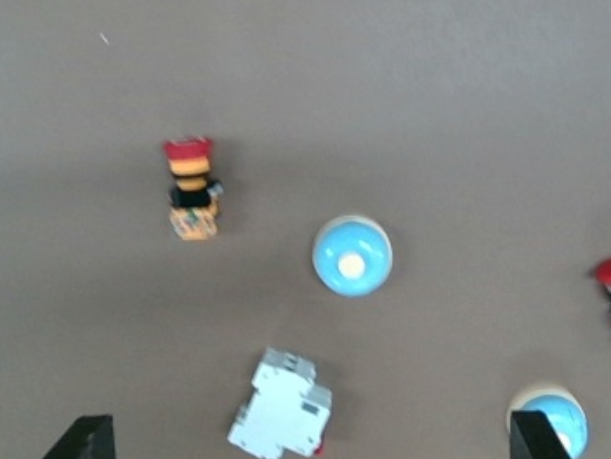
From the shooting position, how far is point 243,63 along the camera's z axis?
0.533 metres

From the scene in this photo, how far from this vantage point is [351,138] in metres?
0.538

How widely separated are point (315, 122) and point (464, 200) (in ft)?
0.448

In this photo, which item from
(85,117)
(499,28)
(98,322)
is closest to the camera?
(499,28)

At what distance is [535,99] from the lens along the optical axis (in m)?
0.517

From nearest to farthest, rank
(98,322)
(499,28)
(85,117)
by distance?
(499,28), (85,117), (98,322)

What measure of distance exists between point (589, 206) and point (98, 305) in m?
0.417

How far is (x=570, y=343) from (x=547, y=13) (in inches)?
10.71

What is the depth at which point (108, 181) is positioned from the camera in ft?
1.848

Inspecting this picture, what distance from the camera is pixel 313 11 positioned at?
1.704ft

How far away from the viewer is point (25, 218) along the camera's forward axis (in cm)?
57.6

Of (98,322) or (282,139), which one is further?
(98,322)

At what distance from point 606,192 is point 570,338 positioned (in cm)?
12.6

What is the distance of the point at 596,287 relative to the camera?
1.784ft

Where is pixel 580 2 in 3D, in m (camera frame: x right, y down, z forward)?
(0.215, -0.177, 0.498)

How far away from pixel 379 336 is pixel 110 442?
1.412ft

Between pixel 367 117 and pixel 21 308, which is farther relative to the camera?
pixel 21 308

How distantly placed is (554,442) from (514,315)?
17.46 inches

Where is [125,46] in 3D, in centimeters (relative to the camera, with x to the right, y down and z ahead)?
(-14.3, -14.7, 53.9)

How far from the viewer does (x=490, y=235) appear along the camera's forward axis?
1.783 feet

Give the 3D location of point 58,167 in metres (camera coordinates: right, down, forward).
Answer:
(-0.202, -0.052, 0.565)

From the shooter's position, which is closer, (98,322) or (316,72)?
(316,72)

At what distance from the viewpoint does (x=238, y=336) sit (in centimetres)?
58.1
